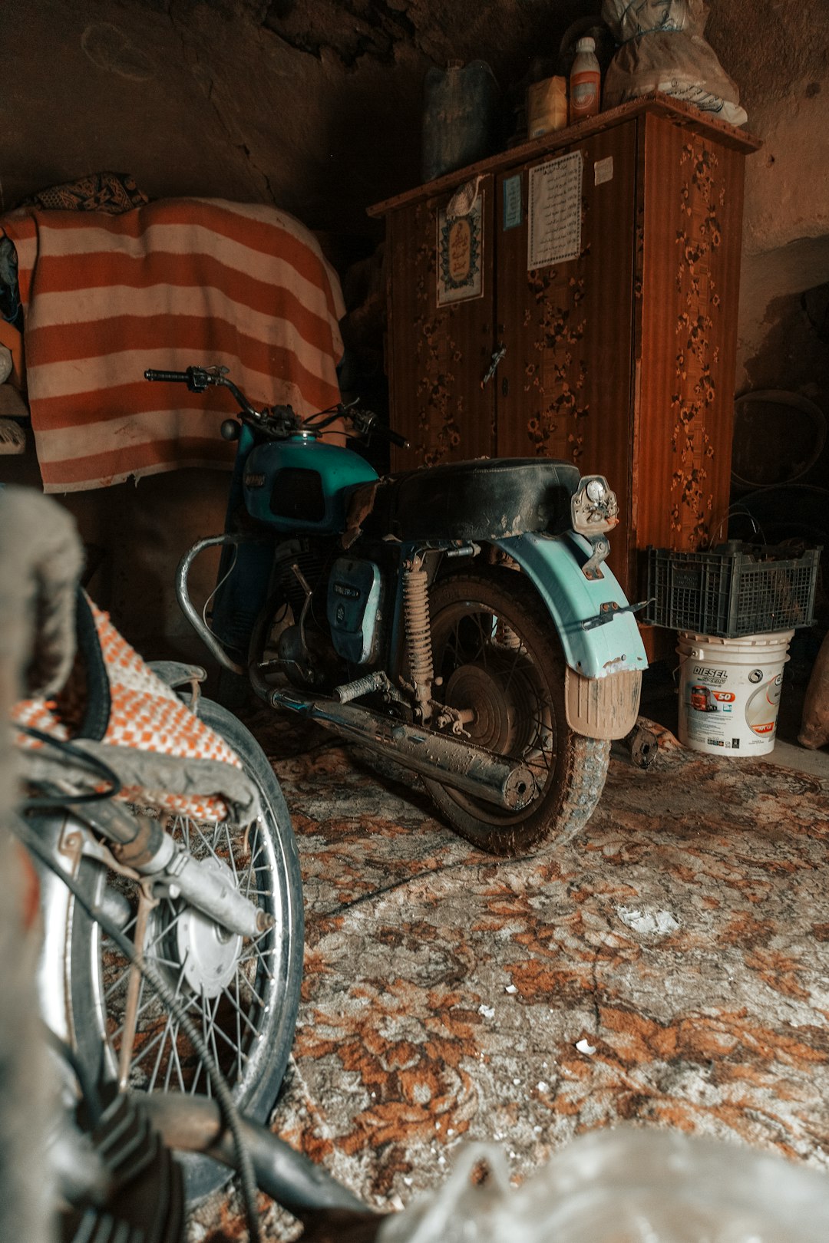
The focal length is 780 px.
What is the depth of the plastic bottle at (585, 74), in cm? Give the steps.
Edges: (585, 37), (585, 118)
Actual size ≈ 30.7 cm
Size in the image = 118 - 37 = 81 px
Distance from the camera = focal length × actual size / size in the image = 780 × 30.7 / 81 = 295.6 cm
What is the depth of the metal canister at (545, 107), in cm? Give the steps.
Edges: (547, 78), (547, 133)
Actual size ≈ 21.4 cm
Size in the image = 133 - 78 = 55 px
Distance from the camera = focal length × actual size / size in the image = 780 × 21.4 / 55 = 303.5 cm
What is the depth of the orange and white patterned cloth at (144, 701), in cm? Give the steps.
Edges: (37, 699), (254, 818)
Actual size ≈ 28.6 cm
Size in the image = √((254 - 37)² + (818 - 699)²) = 247 px
Distance from the camera = focal length × actual size / size in the image = 780 × 28.6 / 247 = 90.3 cm
